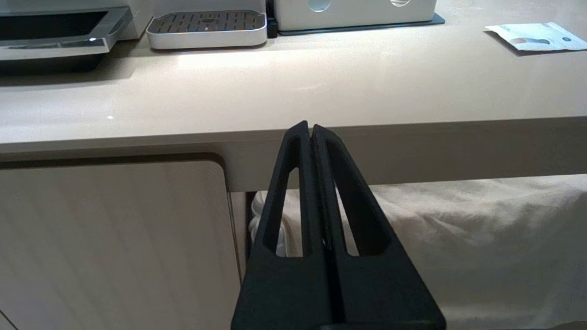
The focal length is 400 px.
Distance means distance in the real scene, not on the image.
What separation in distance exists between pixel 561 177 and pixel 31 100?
0.935 metres

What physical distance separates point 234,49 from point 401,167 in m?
0.316

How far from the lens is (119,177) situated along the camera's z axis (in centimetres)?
47.6

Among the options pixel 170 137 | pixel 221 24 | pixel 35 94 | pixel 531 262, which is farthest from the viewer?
pixel 531 262

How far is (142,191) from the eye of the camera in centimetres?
49.4

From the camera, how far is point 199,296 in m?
0.660

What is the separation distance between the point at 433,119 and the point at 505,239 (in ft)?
1.485

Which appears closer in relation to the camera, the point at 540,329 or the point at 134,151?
the point at 134,151

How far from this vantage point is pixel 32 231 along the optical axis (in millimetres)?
530

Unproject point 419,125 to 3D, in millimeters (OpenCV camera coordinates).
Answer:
(148, -47, 477)

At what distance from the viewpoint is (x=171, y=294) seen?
65.1cm

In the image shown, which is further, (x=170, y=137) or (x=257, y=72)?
(x=257, y=72)

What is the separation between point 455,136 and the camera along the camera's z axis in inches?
19.35

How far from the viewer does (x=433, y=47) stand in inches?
24.82

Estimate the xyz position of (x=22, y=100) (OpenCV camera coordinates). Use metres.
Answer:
(-0.361, -0.086, 0.511)

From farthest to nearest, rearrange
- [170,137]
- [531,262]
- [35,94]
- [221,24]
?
1. [531,262]
2. [221,24]
3. [35,94]
4. [170,137]

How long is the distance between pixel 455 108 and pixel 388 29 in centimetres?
25.1

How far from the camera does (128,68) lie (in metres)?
0.577

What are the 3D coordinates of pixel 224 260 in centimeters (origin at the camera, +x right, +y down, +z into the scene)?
(-10.4, 14.5, 60.1)

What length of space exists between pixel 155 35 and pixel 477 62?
48.8cm

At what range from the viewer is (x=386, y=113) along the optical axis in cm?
48.9

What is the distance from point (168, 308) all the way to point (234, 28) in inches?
18.91
